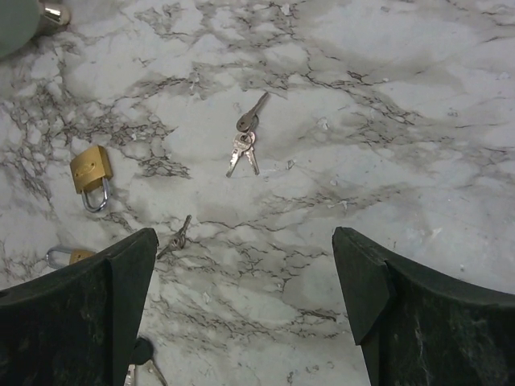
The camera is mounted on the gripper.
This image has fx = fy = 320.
Prompt: The gripper is over the brass padlock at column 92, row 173 and must go to the silver key at column 249, row 121. Which way across the image should it move, left or right?
a. right b. left
Response: a

Prompt: Would pulling the brass padlock to the right bring it closer to the centre of the photo?
a. no b. yes
Response: b

